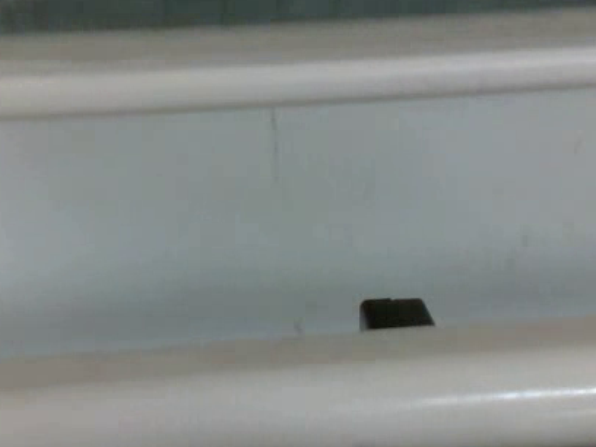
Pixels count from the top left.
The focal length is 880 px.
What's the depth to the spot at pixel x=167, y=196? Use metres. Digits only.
0.323

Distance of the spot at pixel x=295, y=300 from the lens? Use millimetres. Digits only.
310

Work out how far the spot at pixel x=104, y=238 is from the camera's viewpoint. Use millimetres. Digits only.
315

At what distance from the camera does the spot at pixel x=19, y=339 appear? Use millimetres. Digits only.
303

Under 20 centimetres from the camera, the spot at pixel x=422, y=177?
No

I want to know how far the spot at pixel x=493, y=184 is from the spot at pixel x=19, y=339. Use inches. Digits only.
7.1

